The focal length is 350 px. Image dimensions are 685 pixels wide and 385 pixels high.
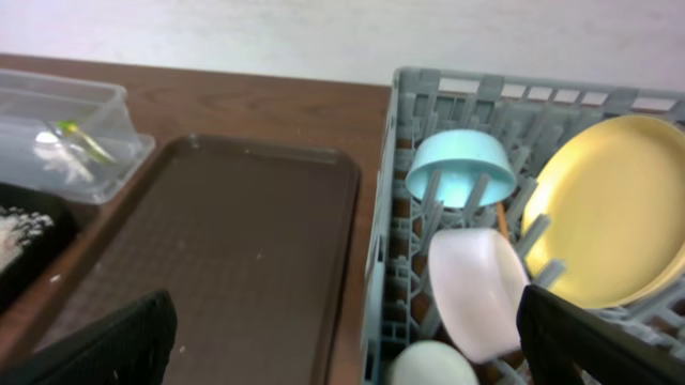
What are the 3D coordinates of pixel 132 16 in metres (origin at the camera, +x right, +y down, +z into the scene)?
(-0.388, -0.327, 0.644)

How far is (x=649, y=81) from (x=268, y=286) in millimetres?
711

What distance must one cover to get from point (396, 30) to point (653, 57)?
0.42 metres

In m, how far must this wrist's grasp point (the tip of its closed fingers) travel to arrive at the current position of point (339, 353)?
0.27

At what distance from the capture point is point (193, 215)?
0.45 metres

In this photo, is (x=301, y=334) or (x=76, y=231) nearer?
(x=301, y=334)

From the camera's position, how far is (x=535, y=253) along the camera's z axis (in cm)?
38.1

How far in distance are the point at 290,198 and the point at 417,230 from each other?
173 millimetres

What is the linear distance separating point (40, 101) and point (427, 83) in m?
0.58

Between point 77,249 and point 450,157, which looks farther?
point 77,249

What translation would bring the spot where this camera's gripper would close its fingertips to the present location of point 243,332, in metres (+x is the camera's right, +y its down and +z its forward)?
(-0.096, 0.107, 0.253)

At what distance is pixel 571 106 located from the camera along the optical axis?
499 millimetres

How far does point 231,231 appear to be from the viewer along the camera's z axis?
0.43 metres

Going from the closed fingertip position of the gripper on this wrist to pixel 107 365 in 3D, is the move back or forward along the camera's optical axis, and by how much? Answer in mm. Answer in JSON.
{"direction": "back", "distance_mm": 25}

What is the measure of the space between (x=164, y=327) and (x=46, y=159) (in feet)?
1.79

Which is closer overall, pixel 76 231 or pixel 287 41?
pixel 76 231

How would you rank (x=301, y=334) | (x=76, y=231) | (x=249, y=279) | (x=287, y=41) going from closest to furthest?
(x=301, y=334)
(x=249, y=279)
(x=76, y=231)
(x=287, y=41)

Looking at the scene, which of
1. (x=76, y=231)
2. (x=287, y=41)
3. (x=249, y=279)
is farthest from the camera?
(x=287, y=41)

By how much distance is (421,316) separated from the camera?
356mm

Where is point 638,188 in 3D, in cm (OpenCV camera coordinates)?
(27.7, -0.2, 31.8)

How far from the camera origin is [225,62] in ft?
2.25

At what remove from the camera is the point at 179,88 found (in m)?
0.66

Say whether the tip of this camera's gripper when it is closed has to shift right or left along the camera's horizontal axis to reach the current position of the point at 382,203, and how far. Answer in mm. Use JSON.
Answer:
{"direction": "right", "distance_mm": 42}

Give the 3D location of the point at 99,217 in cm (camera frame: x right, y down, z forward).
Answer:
(-31.1, 3.5, 44.5)

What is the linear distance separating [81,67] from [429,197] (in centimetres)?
75.3

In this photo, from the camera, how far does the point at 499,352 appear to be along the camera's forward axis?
0.27 m

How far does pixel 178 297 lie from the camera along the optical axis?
0.37 m
